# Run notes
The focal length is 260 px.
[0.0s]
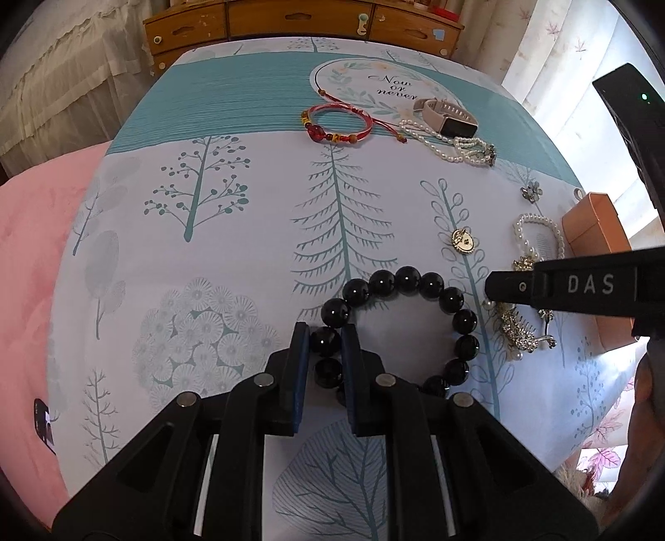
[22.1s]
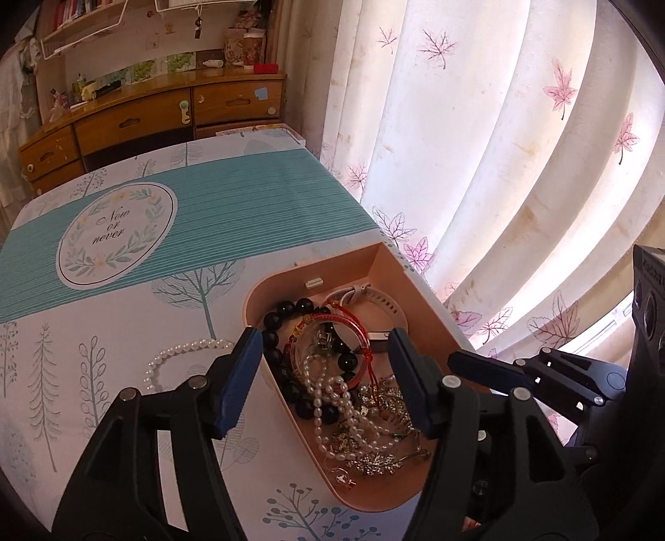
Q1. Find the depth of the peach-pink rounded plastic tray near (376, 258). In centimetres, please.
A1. 23.4

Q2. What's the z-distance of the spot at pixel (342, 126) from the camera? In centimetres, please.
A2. 54.9

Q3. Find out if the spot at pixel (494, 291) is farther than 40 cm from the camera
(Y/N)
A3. N

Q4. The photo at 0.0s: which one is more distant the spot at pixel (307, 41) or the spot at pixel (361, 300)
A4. spot at pixel (307, 41)

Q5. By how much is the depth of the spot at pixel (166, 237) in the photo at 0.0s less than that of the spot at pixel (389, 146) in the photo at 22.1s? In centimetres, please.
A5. 26.5

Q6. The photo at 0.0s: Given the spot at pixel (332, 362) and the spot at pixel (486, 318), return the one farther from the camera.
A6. spot at pixel (486, 318)

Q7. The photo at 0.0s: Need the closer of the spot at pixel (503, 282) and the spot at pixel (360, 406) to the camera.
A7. spot at pixel (360, 406)

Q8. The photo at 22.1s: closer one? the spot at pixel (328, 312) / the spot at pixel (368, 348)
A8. spot at pixel (368, 348)

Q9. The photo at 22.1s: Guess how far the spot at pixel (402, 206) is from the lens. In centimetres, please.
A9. 46.2

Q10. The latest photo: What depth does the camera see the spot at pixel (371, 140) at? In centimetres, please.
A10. 51.9

